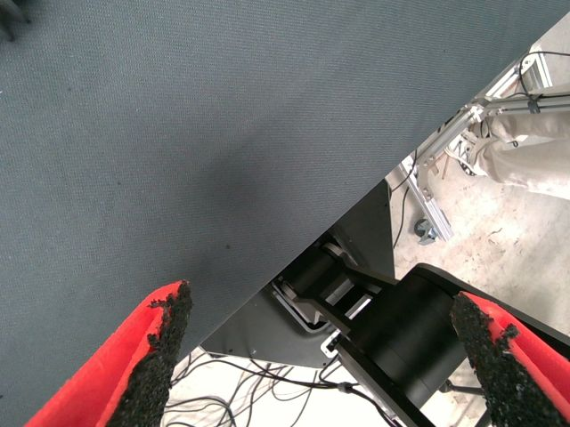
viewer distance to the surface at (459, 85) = 7.7 inches
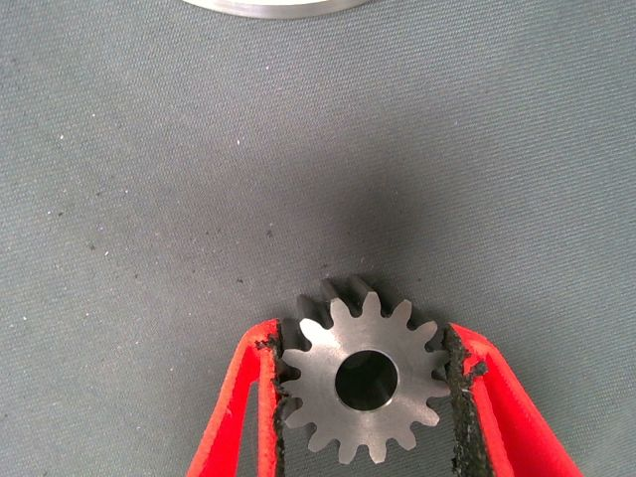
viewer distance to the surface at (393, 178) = 4.4 inches
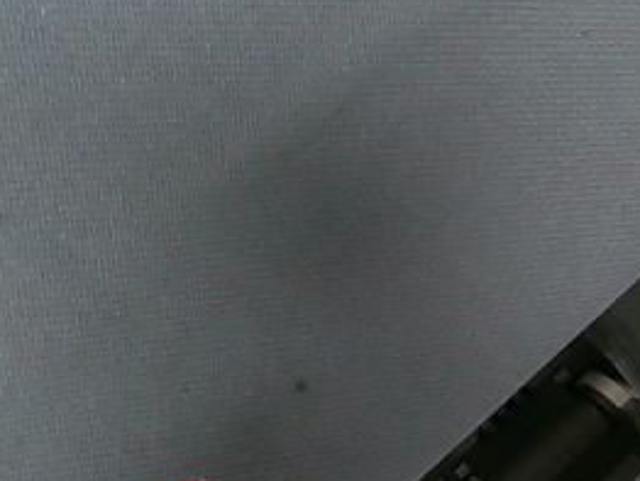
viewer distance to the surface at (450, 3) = 6.4 inches
